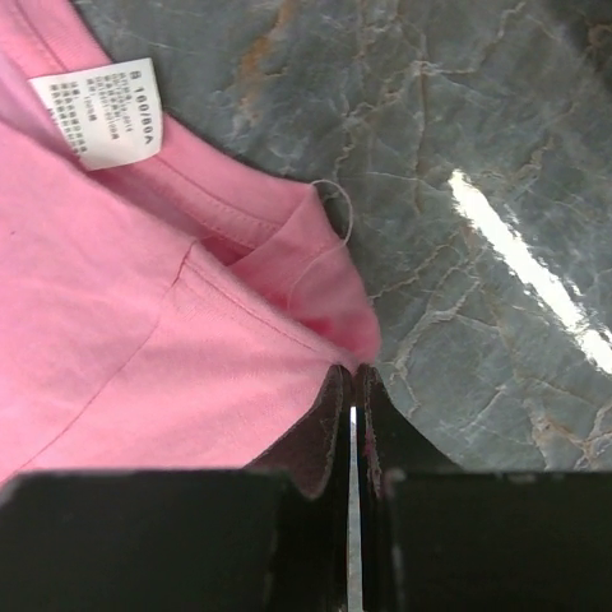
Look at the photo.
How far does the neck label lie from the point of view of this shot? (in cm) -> ~16.3 cm
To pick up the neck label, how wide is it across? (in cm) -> ~3.5 cm
